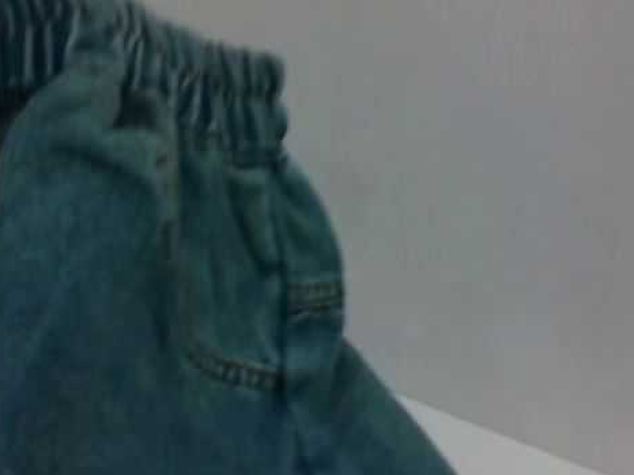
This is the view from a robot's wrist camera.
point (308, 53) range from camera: 17.3 inches.
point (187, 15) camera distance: 19.3 inches.
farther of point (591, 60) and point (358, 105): Point (358, 105).
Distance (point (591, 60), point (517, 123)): 1.6 inches.
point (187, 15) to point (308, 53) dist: 3.7 inches.
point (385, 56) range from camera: 16.1 inches.
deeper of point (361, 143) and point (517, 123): Point (361, 143).
